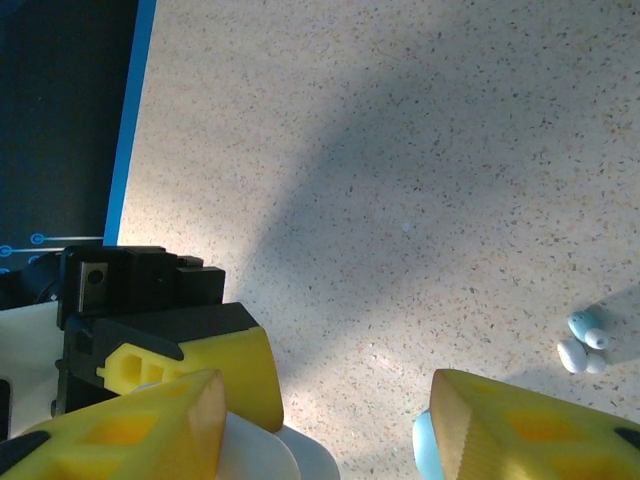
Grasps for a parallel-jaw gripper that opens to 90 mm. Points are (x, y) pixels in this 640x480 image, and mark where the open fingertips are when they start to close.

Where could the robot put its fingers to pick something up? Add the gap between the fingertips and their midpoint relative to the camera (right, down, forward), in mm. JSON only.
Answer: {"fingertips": [[541, 331], [629, 353]], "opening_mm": 48, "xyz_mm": [169, 63, 251]}

